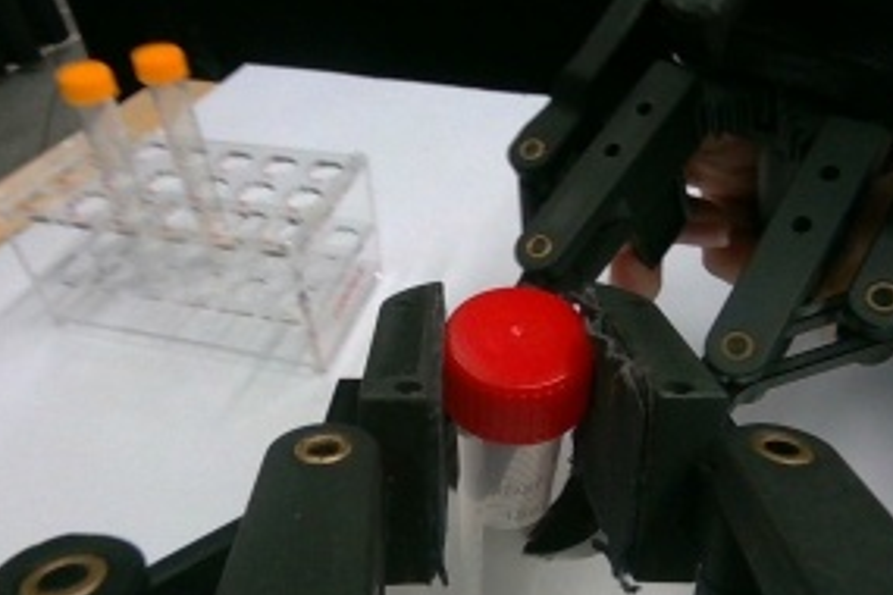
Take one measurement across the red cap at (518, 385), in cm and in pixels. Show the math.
Physical span: about 2.1 cm
Endpoints: (518, 289), (518, 443)
Apparent span = 443 - 289 = 154 px
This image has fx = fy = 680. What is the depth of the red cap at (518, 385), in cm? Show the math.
Distance = focal length * physical span / apparent span = 680 * 2.1 / 154 = 9.3 cm
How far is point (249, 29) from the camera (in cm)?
129.3
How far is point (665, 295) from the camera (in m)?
0.35
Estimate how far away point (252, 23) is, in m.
1.28
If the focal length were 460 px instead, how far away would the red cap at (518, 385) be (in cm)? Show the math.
Distance = focal length * physical span / apparent span = 460 * 2.1 / 154 = 6.3 cm
